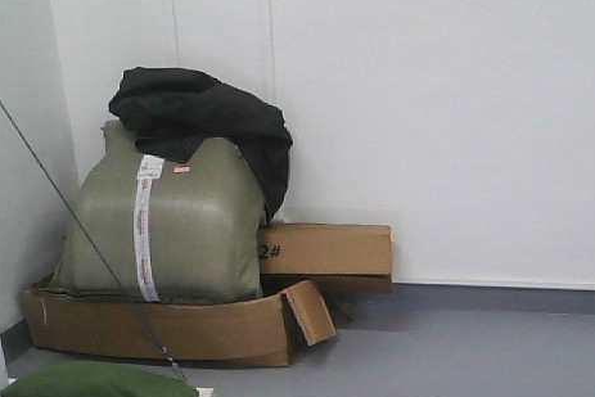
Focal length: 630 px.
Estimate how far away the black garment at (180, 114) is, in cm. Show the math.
True size ≈ 61.0 cm
Edges: (119, 83), (288, 170)
Size in the image = sqrt((288 - 119)^2 + (170 - 83)^2) = 190 px
Distance from the camera = focal length * true size / size in the image = 630 * 61.0 / 190 = 202.3 cm
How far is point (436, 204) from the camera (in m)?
2.380
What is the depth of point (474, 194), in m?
2.352
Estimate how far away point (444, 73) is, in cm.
221.9
